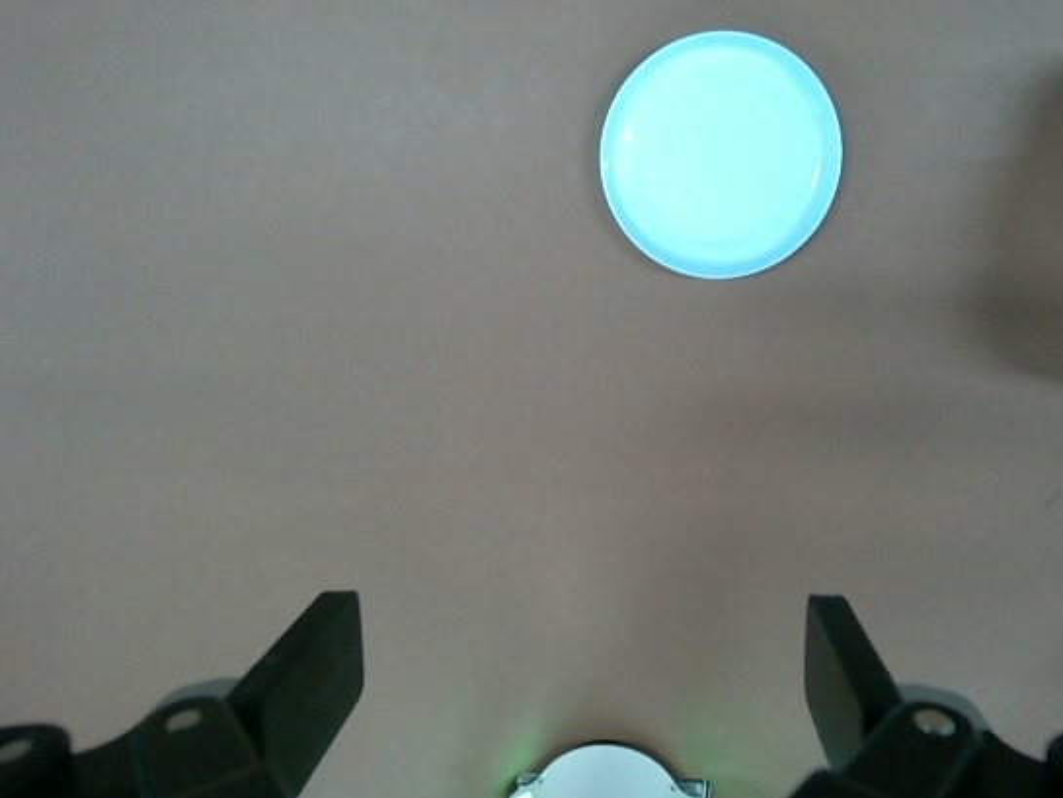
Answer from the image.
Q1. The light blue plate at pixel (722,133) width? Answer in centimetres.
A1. 18.5 centimetres

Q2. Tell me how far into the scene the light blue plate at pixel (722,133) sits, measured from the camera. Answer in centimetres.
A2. 58.8 centimetres

